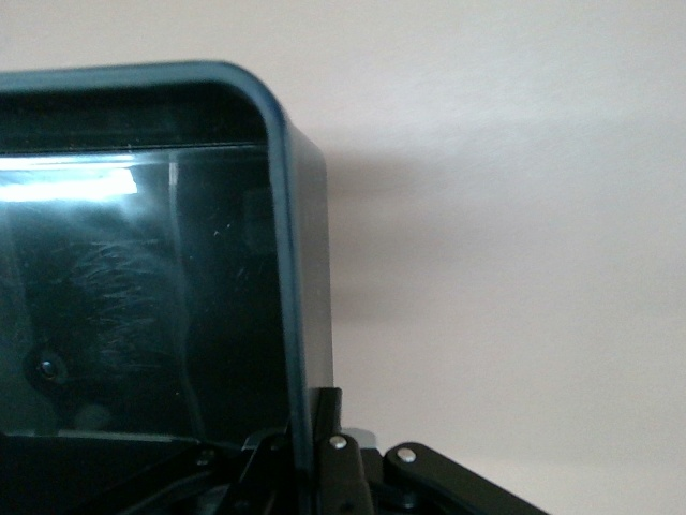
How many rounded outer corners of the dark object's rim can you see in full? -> One
What's the distance to the tray @ (x=128, y=300) from the camera position? -> 7.7 inches
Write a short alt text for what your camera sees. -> A dark, glossy, round-cornered container-like object sits on a pale surface, with black gripper parts at the bottom of the view.
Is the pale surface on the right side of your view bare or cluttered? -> Bare
